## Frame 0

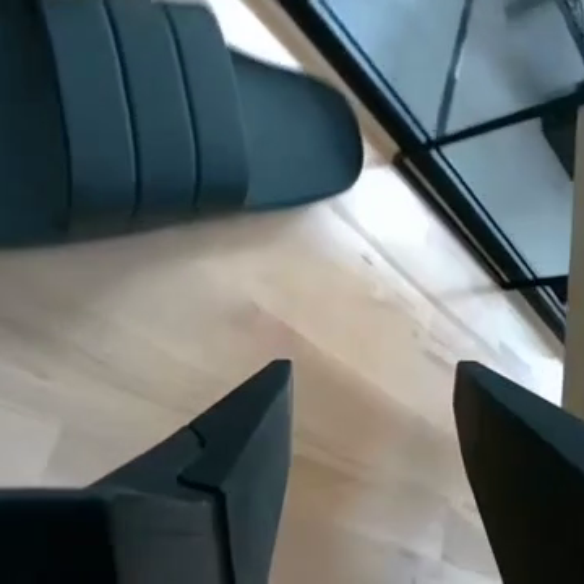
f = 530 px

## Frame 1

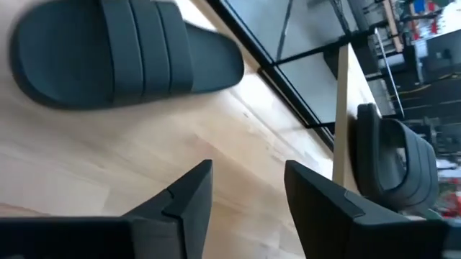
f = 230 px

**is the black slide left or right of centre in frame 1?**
left

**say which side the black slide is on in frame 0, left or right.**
left

